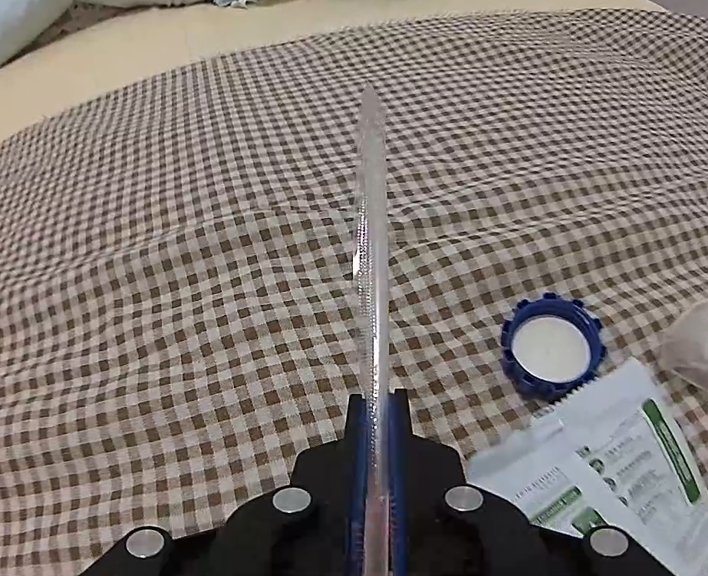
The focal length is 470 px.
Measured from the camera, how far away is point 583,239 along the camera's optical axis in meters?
0.268

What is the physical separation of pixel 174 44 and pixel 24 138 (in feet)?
0.896

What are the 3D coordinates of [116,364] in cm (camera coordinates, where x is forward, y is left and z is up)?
(23.6, 13.1, -4.2)

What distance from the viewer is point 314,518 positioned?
7.4cm

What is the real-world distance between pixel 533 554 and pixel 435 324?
0.185 metres

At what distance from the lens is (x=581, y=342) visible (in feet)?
0.705

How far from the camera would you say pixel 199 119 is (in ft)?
1.333

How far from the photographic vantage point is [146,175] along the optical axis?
35.8cm

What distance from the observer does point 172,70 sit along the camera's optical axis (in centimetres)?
50.9

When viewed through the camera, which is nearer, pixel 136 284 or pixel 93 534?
pixel 93 534

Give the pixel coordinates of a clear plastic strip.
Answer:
(369, 235)

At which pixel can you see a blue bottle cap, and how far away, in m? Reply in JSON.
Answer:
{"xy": [552, 345], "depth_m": 0.217}

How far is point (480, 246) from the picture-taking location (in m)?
0.271

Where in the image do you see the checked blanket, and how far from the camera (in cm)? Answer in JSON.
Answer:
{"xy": [150, 273], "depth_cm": 27.6}

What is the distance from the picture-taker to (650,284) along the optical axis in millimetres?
249

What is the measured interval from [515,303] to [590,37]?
0.465 m

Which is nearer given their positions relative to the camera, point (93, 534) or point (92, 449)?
point (93, 534)

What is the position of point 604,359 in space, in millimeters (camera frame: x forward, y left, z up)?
(218, -129, -37)

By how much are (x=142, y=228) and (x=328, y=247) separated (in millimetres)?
139
